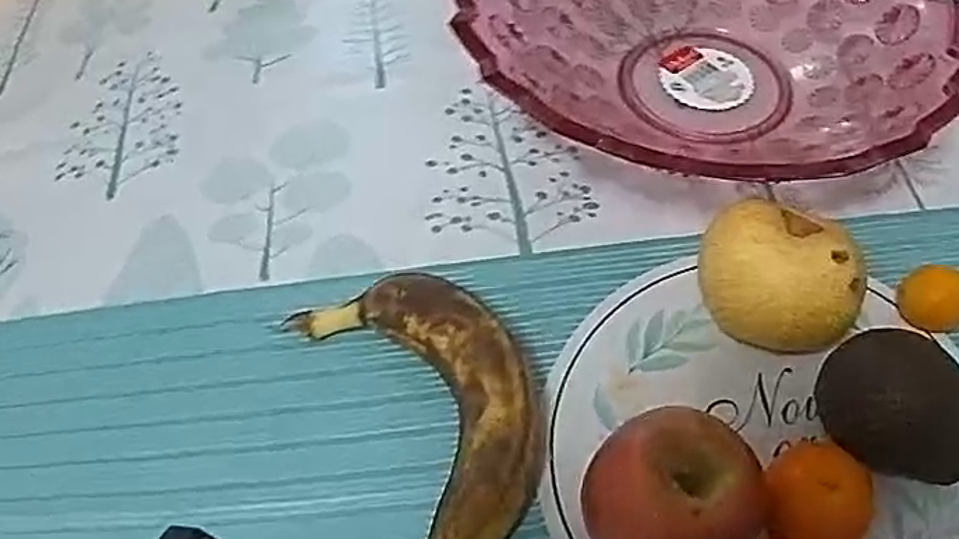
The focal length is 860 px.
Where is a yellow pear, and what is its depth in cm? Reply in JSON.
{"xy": [782, 272], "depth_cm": 33.5}
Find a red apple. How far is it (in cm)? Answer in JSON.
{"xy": [672, 495], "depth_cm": 27.8}
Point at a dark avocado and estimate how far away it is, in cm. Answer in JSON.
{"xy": [903, 403], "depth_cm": 31.6}
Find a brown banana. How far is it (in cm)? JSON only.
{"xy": [484, 412], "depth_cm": 32.7}
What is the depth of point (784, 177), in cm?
34.6
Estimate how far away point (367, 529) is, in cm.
32.7
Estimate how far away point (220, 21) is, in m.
0.517
